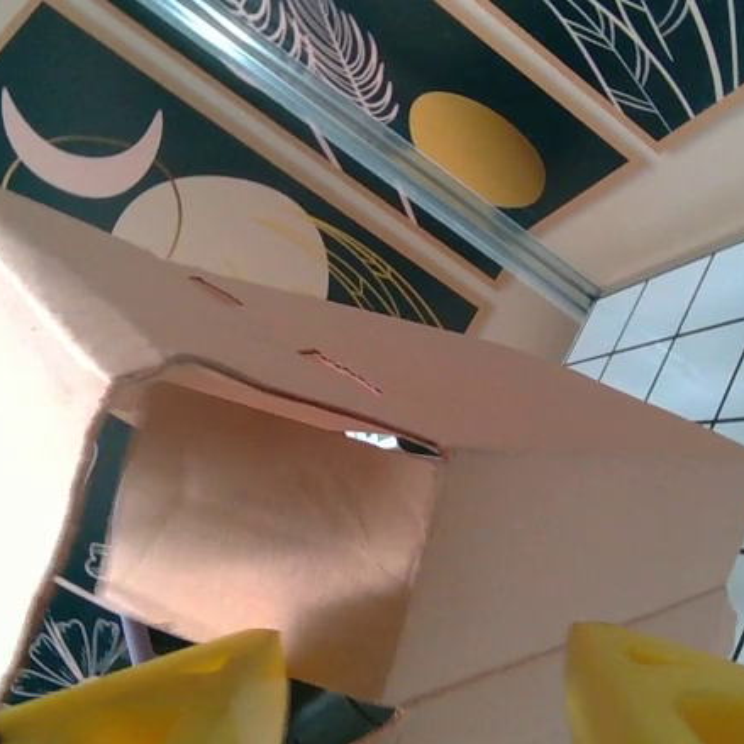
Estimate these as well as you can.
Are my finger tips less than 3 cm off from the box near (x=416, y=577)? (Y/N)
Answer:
Y
